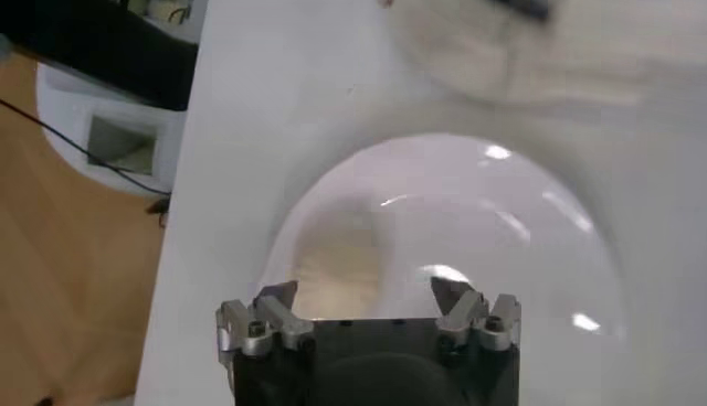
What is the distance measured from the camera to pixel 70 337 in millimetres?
1115

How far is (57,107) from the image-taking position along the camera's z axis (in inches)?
34.80

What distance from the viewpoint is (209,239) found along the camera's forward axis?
0.352 m

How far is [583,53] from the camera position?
355 mm

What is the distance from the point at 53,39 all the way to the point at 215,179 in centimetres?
56.3

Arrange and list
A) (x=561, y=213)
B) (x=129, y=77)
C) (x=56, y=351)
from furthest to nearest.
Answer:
(x=56, y=351) → (x=129, y=77) → (x=561, y=213)

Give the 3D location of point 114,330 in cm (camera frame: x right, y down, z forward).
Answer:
(-74.2, 37.1, 110.6)

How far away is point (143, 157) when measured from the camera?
97.6 cm

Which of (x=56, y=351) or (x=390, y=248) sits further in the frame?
(x=56, y=351)

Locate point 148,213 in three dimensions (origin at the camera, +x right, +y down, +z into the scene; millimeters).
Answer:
(-575, 11, 1002)

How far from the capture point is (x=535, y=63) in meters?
0.352

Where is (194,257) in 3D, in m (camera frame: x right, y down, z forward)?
(-0.156, 0.047, 0.351)

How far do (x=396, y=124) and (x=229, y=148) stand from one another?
165 millimetres

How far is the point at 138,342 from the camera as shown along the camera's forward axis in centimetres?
110.0

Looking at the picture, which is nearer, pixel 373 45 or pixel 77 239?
pixel 373 45

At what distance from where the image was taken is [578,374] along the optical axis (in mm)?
322

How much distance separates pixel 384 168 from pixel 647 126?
26.5 centimetres

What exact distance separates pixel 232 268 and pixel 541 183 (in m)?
0.299

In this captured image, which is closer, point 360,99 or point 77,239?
point 360,99

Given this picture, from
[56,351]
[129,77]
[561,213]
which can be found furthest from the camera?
[56,351]

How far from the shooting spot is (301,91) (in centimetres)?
36.0

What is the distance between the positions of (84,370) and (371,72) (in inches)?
51.19

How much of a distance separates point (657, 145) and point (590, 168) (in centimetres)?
7.1
